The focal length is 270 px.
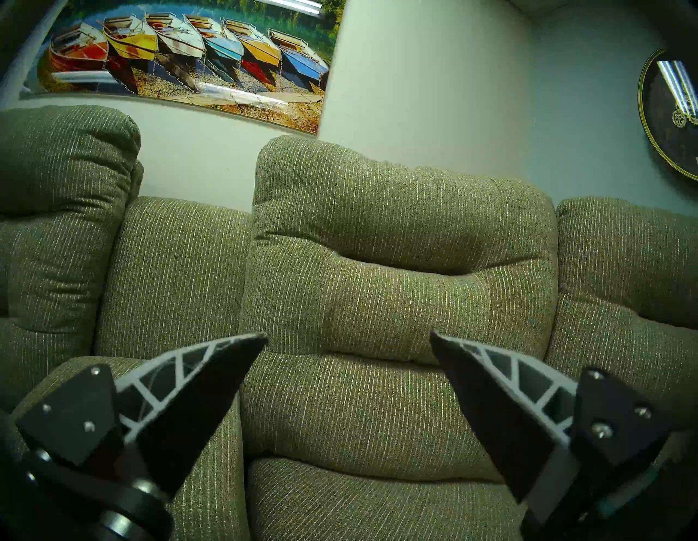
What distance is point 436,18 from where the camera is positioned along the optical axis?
994 mm

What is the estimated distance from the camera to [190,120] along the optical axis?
78.1cm

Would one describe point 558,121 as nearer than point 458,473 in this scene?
No

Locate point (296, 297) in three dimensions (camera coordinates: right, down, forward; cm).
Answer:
(-9.1, 5.9, 49.3)

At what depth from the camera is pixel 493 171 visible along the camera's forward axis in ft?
3.924

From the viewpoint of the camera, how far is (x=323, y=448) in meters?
0.444

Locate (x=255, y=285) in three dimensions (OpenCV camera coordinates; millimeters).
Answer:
(-179, 40, 523)

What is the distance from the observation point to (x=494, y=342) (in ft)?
1.539

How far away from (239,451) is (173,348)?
0.308m

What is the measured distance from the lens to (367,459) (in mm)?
432

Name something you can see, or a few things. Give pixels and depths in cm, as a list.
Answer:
- backrest [397,263]: 57.3 cm

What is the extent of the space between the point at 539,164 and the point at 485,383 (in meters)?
1.546

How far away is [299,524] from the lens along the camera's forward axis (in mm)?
307

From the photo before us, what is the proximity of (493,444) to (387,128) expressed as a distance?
3.631 feet

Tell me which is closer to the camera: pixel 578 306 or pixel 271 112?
pixel 578 306

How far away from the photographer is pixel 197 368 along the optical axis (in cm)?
7.7

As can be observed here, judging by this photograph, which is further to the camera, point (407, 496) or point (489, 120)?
point (489, 120)

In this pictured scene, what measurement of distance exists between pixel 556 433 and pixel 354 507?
0.456 meters
